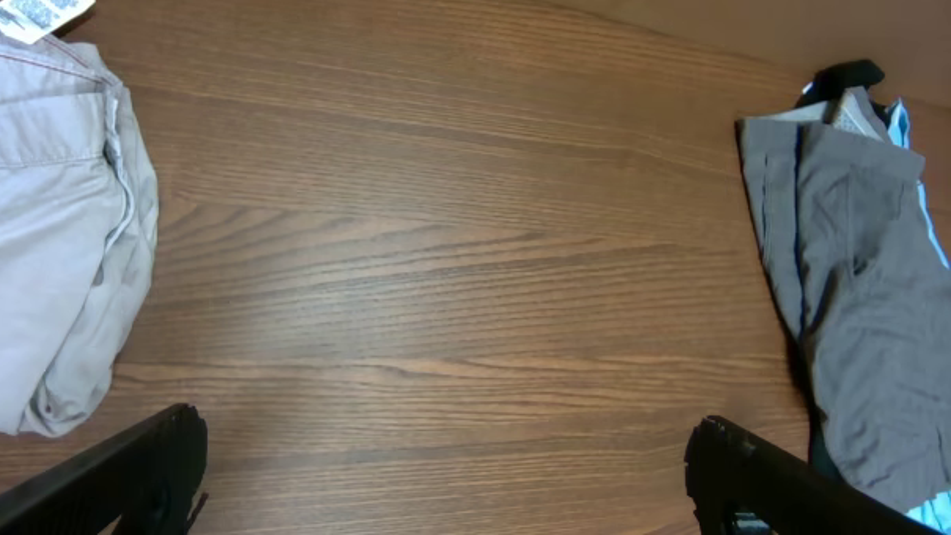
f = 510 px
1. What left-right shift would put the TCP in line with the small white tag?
Left 0.288 m.
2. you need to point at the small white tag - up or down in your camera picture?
Up.
